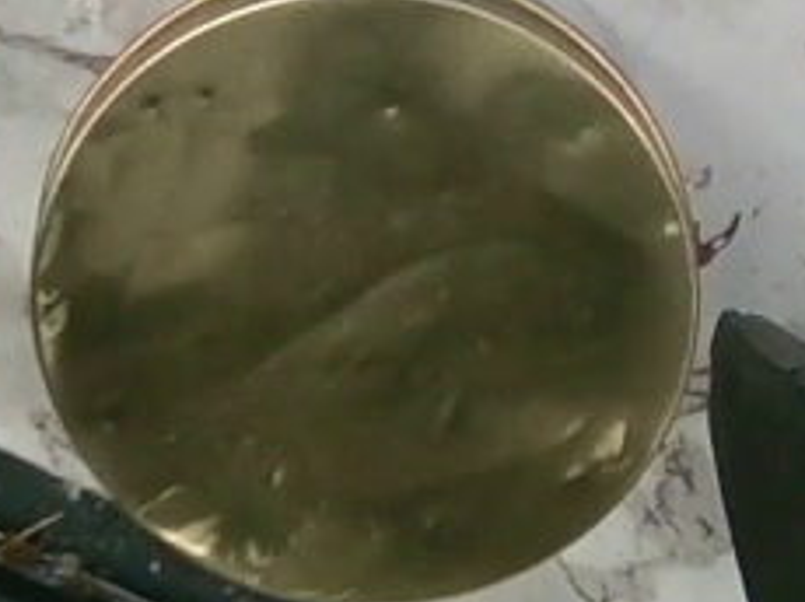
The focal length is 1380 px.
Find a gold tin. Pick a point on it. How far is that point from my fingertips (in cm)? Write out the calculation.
Where the fingertips would meet: pixel (300, 355), depth ≈ 14.9 cm
Gold tin: pixel (369, 278), depth ≈ 16.6 cm
Ahead = object depth − fingertip depth = 16.6 − 14.9 = 1.7 cm
Right of the fingertips ≈ 0.8 cm
Down from the fingertips ≈ -0.7 cm
Straight-line distance = √(ahead² + right² + down²) = √(1.7² + 0.8² + (-0.7)²) = 2.0 cm
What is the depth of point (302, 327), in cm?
16.9
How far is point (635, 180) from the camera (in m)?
0.160
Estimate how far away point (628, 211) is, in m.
0.161
